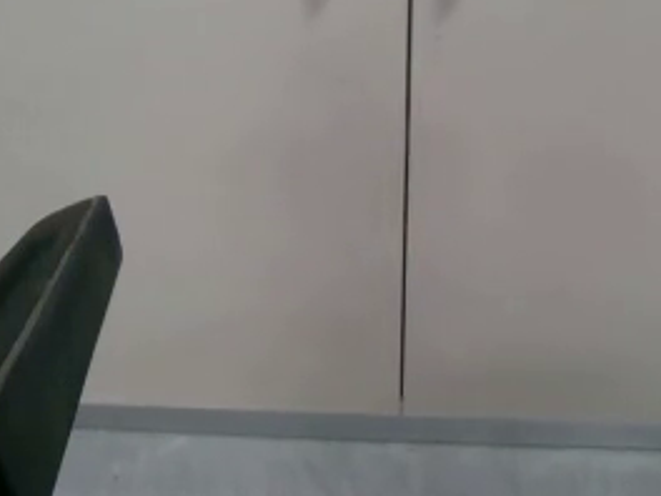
the spot at 597,356 z distance from camera	69 centimeters
camera depth of the cupboard doors seen at 424,93	54 centimeters
the spot at 344,124 depth from viewpoint	56 centimeters
the spot at 527,43 compared to the spot at 559,467, nearer	The spot at 527,43
the spot at 329,359 z-depth	72 centimeters
the spot at 384,259 depth (from camera)	64 centimeters
lens-to-spot at 118,181 distance	61 centimeters
